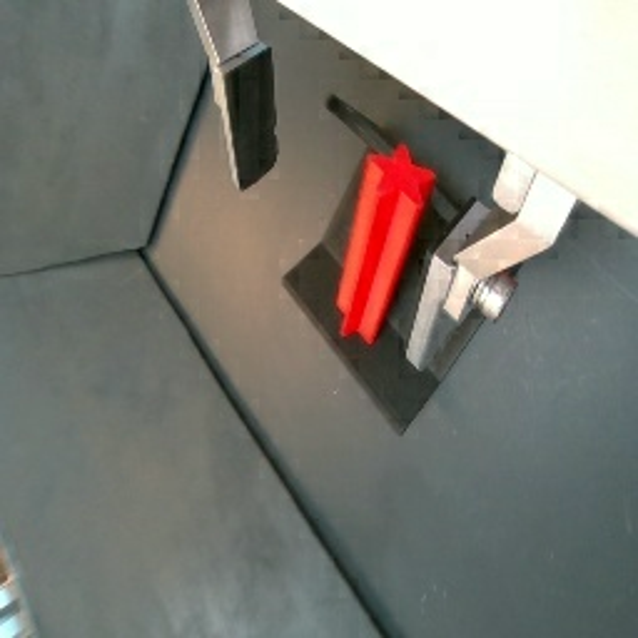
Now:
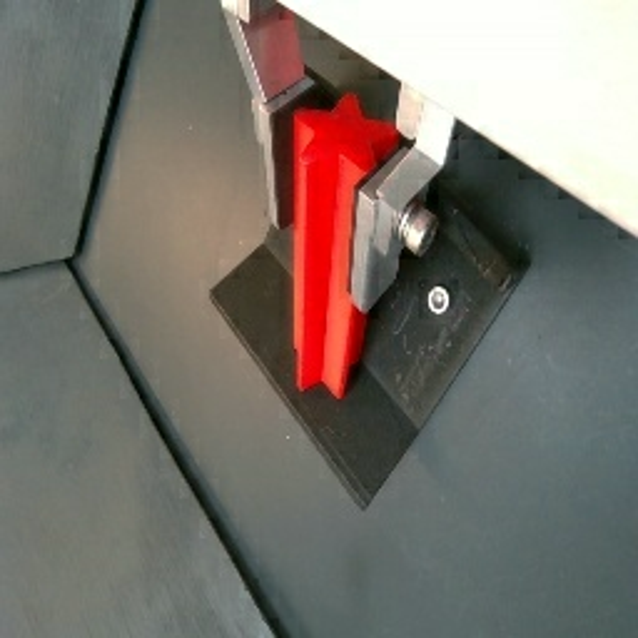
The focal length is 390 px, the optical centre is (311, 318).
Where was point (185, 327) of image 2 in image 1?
[248, 306]
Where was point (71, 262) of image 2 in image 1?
[142, 252]
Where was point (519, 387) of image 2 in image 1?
[512, 350]
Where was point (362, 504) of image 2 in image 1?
[400, 431]
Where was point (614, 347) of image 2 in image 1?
[576, 322]
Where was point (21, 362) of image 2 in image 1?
[106, 332]
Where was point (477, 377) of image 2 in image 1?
[482, 343]
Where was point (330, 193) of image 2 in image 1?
[393, 215]
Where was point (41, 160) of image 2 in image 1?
[126, 167]
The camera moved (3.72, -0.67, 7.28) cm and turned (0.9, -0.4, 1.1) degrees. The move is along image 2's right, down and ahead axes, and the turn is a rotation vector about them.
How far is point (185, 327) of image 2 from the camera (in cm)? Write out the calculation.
In image 1: (248, 306)
Lens distortion: small
Corrected for the turn = (248, 306) rotated by (-0.9, 0.4, -1.1) degrees = (251, 313)
Disparity in x = 251 − 185 = 66 px
Pixels from centre = 251 − 311 = -60 px
Depth = (focal length × move right − pixels from centre × move ahead) ÷ disparity = (390 × 3.72 − (-60) × 7.28) ÷ 66 = (1450.8 − (-436.8)) ÷ 66 = 1887.6 ÷ 66 = 28.6 cm
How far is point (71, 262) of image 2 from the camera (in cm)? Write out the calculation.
In image 1: (142, 252)
Lens distortion: small, but non-square pixels can throw off triangulation
Depth ≈ 36.3 cm
